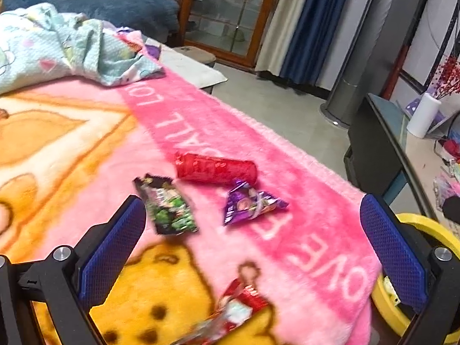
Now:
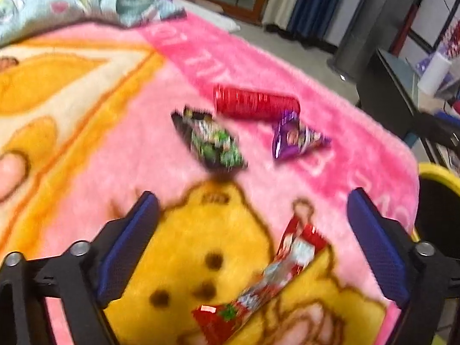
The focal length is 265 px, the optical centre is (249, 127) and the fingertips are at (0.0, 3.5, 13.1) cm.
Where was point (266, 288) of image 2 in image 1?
[196, 340]
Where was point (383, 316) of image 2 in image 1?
out of view
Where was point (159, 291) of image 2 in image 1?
[110, 331]
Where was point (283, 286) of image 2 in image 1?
[216, 340]
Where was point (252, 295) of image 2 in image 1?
out of view
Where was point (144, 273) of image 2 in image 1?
[100, 314]
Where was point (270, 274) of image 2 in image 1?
[201, 329]
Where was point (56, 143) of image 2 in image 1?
[35, 199]
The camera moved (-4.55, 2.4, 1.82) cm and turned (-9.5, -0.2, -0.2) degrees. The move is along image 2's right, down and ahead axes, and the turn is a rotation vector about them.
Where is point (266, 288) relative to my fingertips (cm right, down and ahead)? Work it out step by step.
Match in image 1: (196, 340)
Lens distortion: too large to triangulate
Estimated depth ≈ 13.4 cm
Right of the camera ≈ 1.0 cm
Down from the camera ≈ 9.4 cm
From the fingertips = (right, down, depth) − fingertips = (1.0, 9.4, 13.4) − (0.0, 3.5, 13.1) = (1.0, 5.9, 0.3) cm
Would the fingertips close on that exact spot? no
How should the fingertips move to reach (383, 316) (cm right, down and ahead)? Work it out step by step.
Match in image 1: out of view, so can't triangulate
Estimated depth ≈ 14.9 cm
Right of the camera ≈ 10.6 cm
Down from the camera ≈ 14.9 cm
From the fingertips = (right, down, depth) − fingertips = (10.6, 14.9, 14.9) − (0.0, 3.5, 13.1) = (10.6, 11.4, 1.8) cm
Would the fingertips close on that exact spot? no
